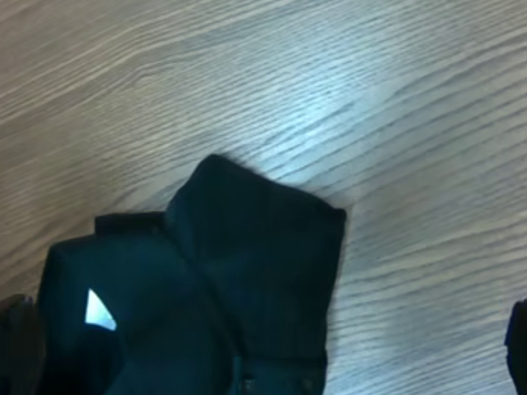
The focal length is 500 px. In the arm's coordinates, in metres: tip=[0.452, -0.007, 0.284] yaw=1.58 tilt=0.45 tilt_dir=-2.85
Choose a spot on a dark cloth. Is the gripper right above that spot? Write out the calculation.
Dark cloth: pixel (209, 273)
Spot straight below the gripper: (326, 185)
Offset right in the picture ≈ -0.078 m
Offset up in the picture ≈ -0.056 m
Picture right, in the arm's axes = (cos(yaw), sin(yaw)) = (cos(1.58), sin(1.58)) = (-0.009, 1.000)
Picture up, in the arm's axes = (-sin(yaw), cos(yaw)) = (-1.000, -0.009)
Move = offset right · picture right + offset up · picture up = -0.078 · (-0.009, 1.000) + (-0.056) · (-1.000, -0.009) = (0.057, -0.077) m
New position = tip + move = (0.452, -0.007) + (0.057, -0.077) = (0.509, -0.084) m
Distance to move = √(0.057² + (-0.077)²) = 0.096 m
Lined up (within 0.02 m)? 0.096 ≥ 0.02, so no
